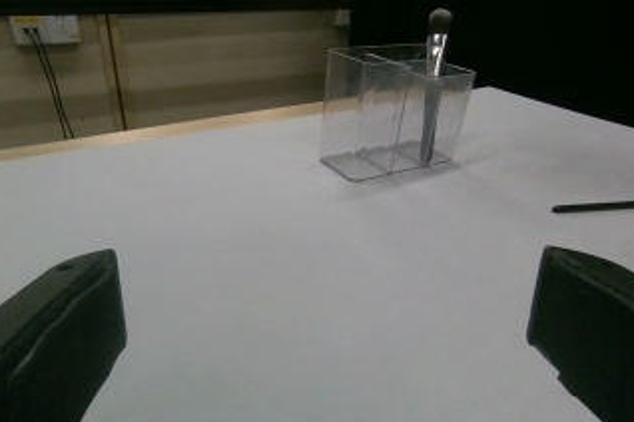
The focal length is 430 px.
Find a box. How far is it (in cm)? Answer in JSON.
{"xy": [377, 128], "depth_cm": 35.8}
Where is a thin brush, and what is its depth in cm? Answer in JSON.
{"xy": [629, 206], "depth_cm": 36.0}
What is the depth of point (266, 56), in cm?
163.9
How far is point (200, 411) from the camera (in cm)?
18.6
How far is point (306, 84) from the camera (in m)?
1.79
